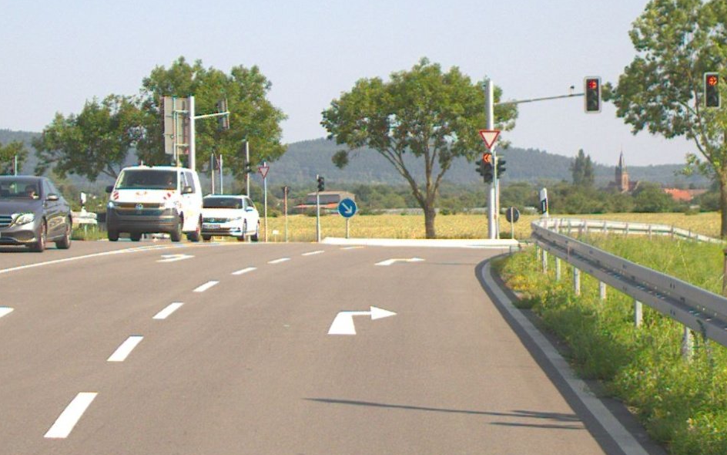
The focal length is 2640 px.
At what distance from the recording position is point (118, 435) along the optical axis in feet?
50.3

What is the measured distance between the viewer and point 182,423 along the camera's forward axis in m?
16.0

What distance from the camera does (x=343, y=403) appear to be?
17.4 metres

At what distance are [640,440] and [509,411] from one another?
1.84 meters

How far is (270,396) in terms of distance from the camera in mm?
17968

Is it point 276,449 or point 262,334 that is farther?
point 262,334

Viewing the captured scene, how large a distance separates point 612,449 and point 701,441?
75 cm

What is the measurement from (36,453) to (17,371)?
5.57m

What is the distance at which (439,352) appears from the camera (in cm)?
2246

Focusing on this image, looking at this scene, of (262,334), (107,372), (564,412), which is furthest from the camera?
(262,334)

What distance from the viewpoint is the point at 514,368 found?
20.7m

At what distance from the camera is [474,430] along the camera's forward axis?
15794 mm

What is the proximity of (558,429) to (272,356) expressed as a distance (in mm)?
6052

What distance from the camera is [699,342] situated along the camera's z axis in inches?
818

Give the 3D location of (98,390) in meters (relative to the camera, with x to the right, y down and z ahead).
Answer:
(-1.84, 1.12, 18.24)

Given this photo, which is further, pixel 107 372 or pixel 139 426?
pixel 107 372

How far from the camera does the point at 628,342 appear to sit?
21170 mm

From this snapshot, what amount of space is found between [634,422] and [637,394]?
1400mm

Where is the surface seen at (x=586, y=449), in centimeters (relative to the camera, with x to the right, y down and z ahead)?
(125, 124, 1491)

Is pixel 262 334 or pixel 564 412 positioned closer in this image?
pixel 564 412

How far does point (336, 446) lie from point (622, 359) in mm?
5483

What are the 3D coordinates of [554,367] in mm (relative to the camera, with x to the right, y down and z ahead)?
(1520, 1099, 21005)

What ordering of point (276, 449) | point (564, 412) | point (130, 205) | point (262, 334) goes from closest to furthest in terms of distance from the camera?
point (276, 449) → point (564, 412) → point (262, 334) → point (130, 205)
